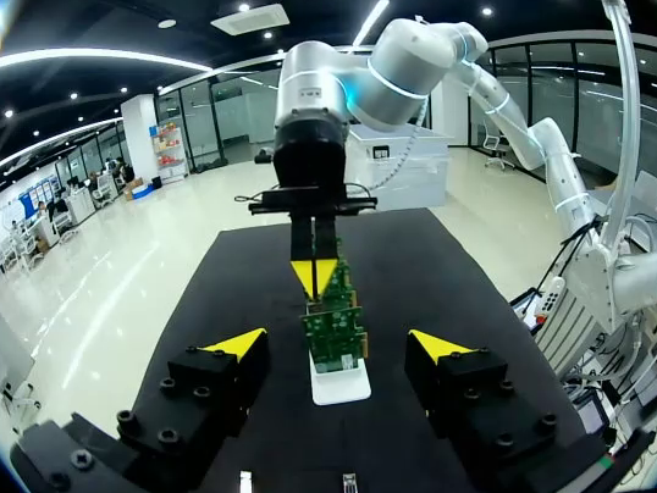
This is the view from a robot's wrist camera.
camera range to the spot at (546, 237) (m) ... 1.94
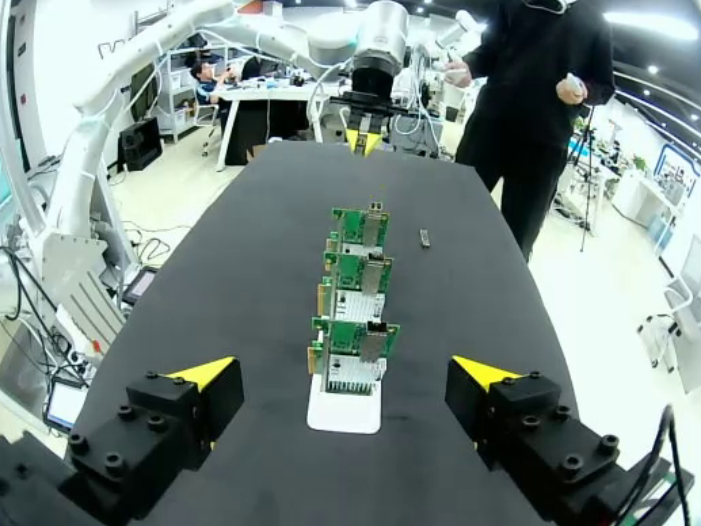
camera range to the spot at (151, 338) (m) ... 0.33
